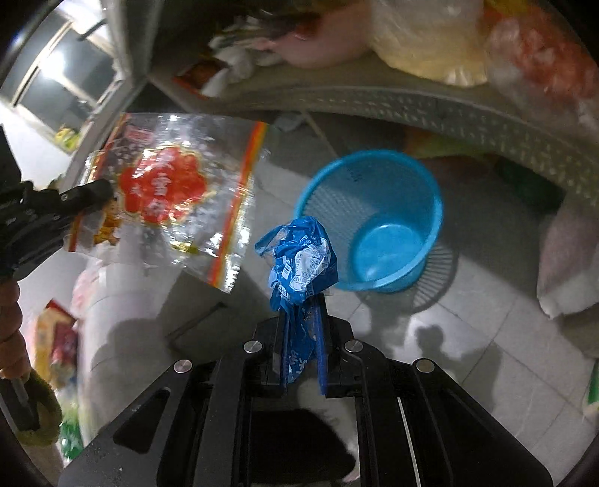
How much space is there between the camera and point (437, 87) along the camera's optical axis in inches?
7.13

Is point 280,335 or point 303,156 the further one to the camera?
point 303,156

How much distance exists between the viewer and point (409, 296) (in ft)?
1.49

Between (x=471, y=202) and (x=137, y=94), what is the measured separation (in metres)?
1.46

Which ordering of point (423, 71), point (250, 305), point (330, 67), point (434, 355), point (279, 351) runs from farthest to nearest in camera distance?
point (250, 305) > point (434, 355) > point (330, 67) > point (423, 71) > point (279, 351)

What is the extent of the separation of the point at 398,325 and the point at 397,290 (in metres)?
0.08

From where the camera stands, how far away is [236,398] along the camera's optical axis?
0.169 ft

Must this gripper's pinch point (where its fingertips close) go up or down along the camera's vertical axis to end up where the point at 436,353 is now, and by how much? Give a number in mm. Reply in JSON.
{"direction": "down", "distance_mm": 181}

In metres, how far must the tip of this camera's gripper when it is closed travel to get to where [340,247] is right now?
0.35

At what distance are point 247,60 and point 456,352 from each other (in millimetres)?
915

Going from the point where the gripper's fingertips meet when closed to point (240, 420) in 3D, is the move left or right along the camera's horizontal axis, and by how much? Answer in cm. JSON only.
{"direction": "left", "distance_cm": 1.8}

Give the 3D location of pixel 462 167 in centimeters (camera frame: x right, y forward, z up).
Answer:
(40.1, 46.7, 20.4)

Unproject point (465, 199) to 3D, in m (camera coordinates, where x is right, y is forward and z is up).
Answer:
(0.378, 0.446, 0.113)

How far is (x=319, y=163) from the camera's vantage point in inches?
29.84

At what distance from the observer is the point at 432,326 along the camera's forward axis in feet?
1.33

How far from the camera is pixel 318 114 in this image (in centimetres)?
43.8

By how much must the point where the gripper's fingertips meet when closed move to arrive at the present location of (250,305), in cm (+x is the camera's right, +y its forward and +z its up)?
(-16.7, 52.7, -13.6)

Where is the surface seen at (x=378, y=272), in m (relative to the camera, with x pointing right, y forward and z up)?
(0.149, 0.459, -0.053)

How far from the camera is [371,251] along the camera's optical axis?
48.4cm

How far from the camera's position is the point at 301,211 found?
39.4cm

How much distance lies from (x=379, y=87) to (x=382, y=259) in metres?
0.33

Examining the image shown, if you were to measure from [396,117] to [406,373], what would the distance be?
0.31 meters

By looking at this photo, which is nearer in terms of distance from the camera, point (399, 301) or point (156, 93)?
point (399, 301)

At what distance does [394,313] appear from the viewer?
460 mm

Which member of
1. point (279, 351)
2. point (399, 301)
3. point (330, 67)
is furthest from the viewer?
point (399, 301)

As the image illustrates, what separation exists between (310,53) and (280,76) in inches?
5.12
